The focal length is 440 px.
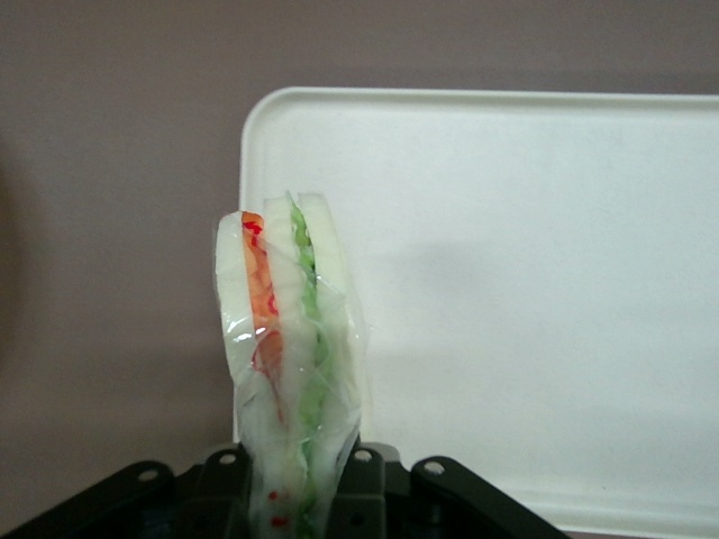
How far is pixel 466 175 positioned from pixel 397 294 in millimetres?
87

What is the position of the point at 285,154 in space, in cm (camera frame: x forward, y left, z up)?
(28.0, 4.9, 7.8)

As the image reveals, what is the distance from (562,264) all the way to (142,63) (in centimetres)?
30.5

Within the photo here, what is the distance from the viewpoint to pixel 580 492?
275 mm

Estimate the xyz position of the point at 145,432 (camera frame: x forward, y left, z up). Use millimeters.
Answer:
(301, 151, -110)

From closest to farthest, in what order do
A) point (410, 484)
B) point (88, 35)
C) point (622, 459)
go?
1. point (410, 484)
2. point (622, 459)
3. point (88, 35)

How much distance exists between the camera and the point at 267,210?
0.157 metres

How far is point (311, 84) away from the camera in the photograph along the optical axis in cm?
28.3

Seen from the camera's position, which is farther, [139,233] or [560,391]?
[139,233]

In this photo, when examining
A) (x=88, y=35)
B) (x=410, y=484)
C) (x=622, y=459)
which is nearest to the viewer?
(x=410, y=484)

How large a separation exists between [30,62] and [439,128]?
28.1cm

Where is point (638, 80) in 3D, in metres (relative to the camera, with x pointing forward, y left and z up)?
(0.265, -0.169, 0.120)

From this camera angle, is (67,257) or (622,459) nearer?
(622,459)

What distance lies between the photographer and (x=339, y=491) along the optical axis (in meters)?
0.103

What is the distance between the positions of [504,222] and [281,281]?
0.589ft

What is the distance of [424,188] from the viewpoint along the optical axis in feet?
0.904

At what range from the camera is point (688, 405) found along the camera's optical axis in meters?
0.268

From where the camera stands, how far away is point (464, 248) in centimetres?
27.5

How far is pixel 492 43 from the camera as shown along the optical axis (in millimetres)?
272

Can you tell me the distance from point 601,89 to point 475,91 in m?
0.078

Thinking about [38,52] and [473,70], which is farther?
[38,52]

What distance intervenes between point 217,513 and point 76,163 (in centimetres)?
29.6

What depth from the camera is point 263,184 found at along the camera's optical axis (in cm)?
28.1
